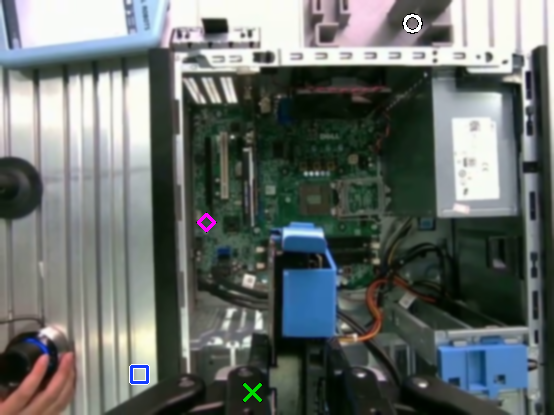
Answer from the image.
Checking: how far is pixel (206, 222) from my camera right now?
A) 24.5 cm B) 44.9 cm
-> B
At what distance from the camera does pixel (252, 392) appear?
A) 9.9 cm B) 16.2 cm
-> A
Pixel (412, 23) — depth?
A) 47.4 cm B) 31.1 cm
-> A
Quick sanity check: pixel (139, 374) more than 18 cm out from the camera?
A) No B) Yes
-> B
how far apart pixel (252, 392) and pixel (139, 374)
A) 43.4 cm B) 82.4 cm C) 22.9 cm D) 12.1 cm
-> A
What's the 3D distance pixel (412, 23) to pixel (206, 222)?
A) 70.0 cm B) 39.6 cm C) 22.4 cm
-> B
